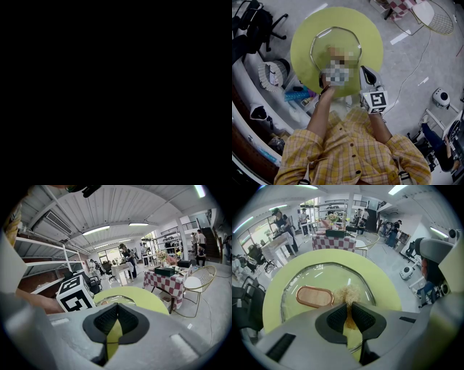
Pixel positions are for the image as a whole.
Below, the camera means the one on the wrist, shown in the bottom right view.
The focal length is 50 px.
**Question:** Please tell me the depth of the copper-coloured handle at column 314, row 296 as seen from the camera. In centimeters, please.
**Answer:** around 8.3 centimeters

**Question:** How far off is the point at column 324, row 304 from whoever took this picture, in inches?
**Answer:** around 3.1 inches

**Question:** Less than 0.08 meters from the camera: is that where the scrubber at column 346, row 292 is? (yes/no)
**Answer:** no

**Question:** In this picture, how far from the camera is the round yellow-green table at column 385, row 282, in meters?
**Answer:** around 0.215 meters

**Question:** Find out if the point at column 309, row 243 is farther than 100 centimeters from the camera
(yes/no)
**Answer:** yes

